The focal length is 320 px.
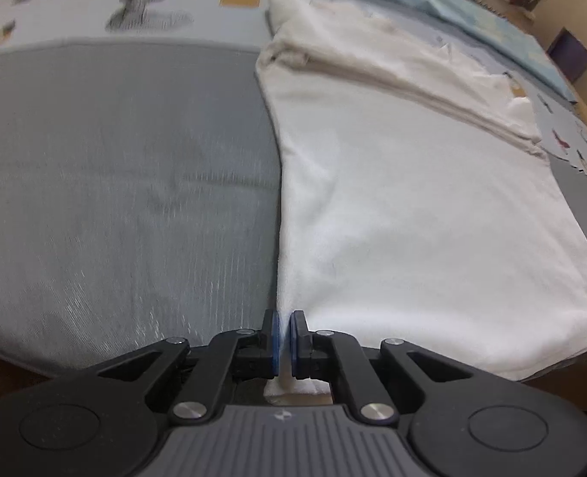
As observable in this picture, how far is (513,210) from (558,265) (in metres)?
0.105

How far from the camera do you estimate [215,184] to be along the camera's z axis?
0.780 feet

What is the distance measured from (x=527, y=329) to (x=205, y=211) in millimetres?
320

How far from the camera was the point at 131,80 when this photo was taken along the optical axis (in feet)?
0.878

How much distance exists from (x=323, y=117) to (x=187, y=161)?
14.1 cm

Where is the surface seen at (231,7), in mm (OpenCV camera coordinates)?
(-89, -342, 377)

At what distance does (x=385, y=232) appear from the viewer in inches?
9.95

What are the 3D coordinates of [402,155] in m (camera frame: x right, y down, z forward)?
(0.111, -0.085, 0.306)

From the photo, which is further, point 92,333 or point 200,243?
point 200,243

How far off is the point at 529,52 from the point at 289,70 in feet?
3.658

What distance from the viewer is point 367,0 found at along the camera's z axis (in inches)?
21.00

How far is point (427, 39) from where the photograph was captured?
509mm

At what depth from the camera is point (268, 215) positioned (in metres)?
0.237

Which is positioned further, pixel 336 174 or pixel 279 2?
pixel 279 2

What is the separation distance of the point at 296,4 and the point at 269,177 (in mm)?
289

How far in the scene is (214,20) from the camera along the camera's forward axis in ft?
1.147

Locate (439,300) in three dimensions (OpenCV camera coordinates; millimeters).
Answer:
(119, 50, 239)

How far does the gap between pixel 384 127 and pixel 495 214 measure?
6.30 inches

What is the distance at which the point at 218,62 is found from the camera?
0.307 meters

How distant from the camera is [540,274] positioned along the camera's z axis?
0.969 ft

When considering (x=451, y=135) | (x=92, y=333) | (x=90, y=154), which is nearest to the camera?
(x=92, y=333)

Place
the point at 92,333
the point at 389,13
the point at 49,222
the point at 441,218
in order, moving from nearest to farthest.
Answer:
the point at 92,333, the point at 49,222, the point at 441,218, the point at 389,13
